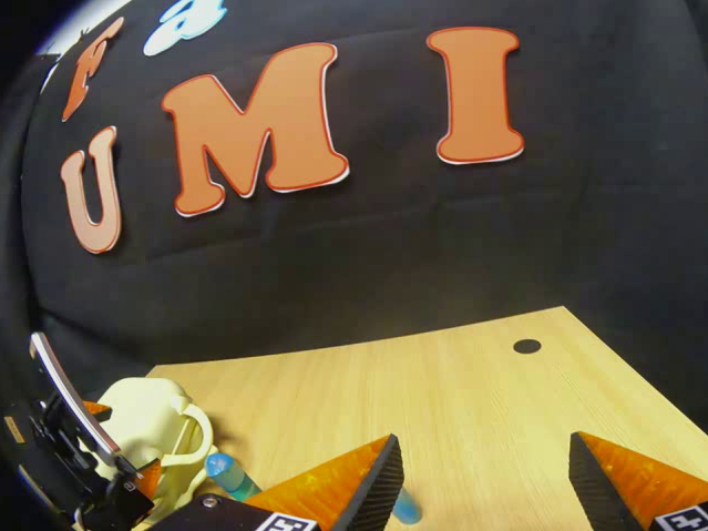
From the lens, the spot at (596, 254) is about 594 mm away.
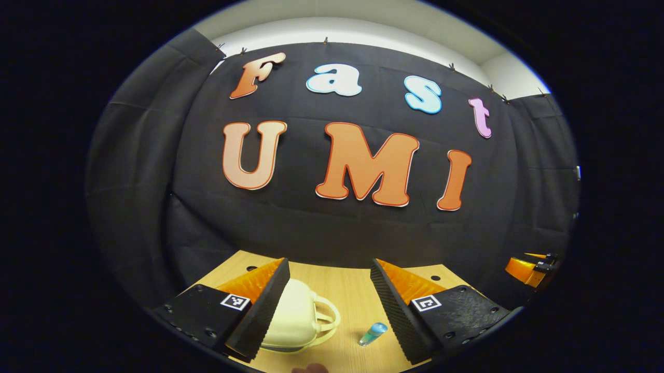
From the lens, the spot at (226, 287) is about 77 mm away.
